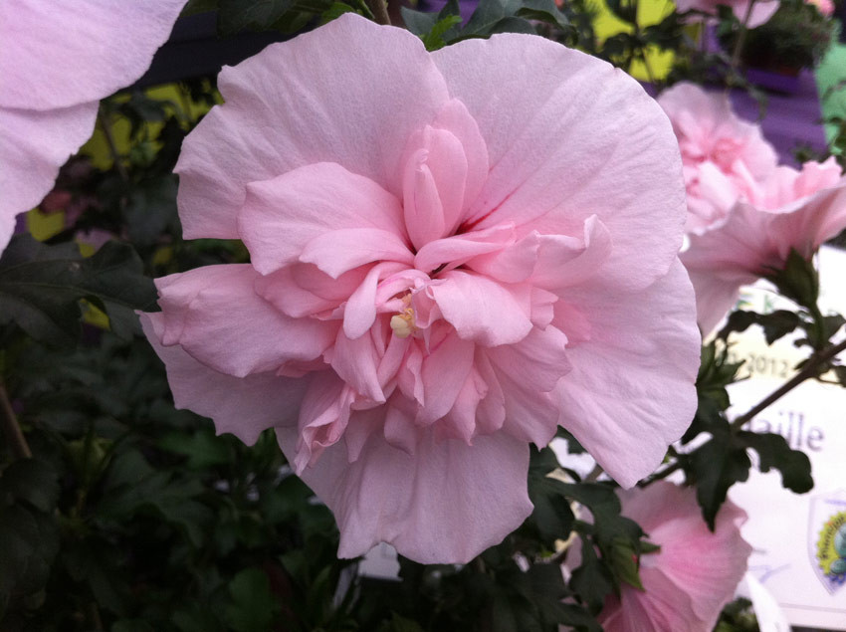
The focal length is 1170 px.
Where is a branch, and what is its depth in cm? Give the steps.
Pixel: (767, 399)
Edge pixels: (642, 487), (845, 343)
Apparent size = √((845 - 642)² + (487 - 343)²) = 249 px
Actual size ≈ 6.2 cm
Distance from the camera = focal length · actual size / apparent size = 1170 · 6.2 / 249 = 29.1 cm
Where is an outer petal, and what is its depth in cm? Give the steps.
Pixel: (308, 115)
Edge pixels: (180, 183), (427, 54)
Apparent size = √((427 - 180)² + (183 - 54)²) = 279 px
Actual size ≈ 4.7 cm
Distance from the camera = focal length · actual size / apparent size = 1170 · 4.7 / 279 = 19.7 cm
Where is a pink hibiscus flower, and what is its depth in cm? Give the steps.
Pixel: (433, 277)
Edge pixels: (182, 185), (692, 368)
Apparent size = √((692 - 182)² + (368 - 185)²) = 542 px
Actual size ≈ 9.3 cm
Distance from the camera = focal length · actual size / apparent size = 1170 · 9.3 / 542 = 20.1 cm
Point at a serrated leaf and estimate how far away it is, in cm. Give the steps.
Pixel: (718, 472)
Edge pixels: (705, 521), (729, 433)
Apparent size = √((729 - 705)² + (521 - 433)²) = 91 px
Actual size ≈ 2.2 cm
Distance from the camera = focal length · actual size / apparent size = 1170 · 2.2 / 91 = 28.3 cm
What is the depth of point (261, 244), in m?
0.19
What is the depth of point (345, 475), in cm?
21.8
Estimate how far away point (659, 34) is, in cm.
41.6
